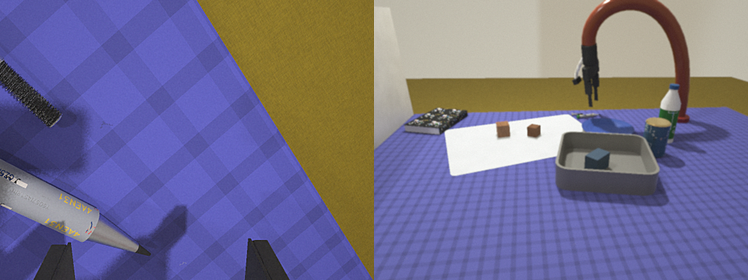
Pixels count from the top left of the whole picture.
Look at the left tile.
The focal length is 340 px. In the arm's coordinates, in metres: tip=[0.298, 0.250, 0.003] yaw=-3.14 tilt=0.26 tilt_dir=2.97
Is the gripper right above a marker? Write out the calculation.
Marker: pixel (34, 198)
Going straight down, the gripper lands at: (129, 187)
Error right in the image: about -0.038 m
Error up in the image: about 0.008 m (measured in the arm's xy plane; from this camera angle, the point appears below the landing spot)
Image right, in the arm's axes = (cos(yaw), sin(yaw)) = (cos(-3.14), sin(-3.14)) = (-1.000, -0.002)
Image up, in the arm's axes = (-sin(yaw), cos(yaw)) = (0.002, -1.000)
Move = error right * image right + error up * image up = -0.038 * (-1.000, -0.002) + 0.008 * (0.002, -1.000) = (0.038, -0.008) m
New position = tip + move = (0.298, 0.250) + (0.038, -0.008) = (0.336, 0.242) m
Length of the move = sqrt(0.038^2 + (-0.008)^2) = 0.039 m
Lined up (within 0.02 m)? 0.039 >= 0.02, so no
